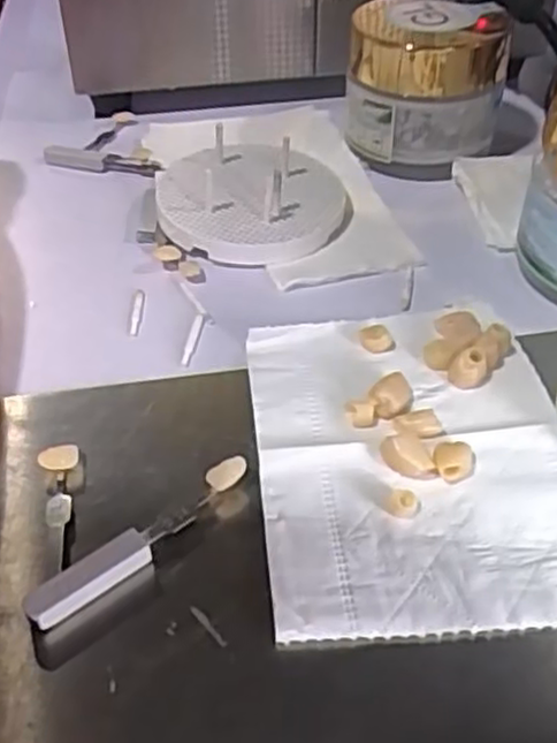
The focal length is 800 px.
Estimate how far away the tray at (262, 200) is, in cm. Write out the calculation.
Edge pixels: (155, 183), (342, 224)
Real size ≈ 8.0 cm
Size in pixels = sqrt((342 - 155)^2 + (224 - 183)^2) = 191 px
Depth = focal length * real size / size in pixels = 800 * 8.0 / 191 = 33.5 cm
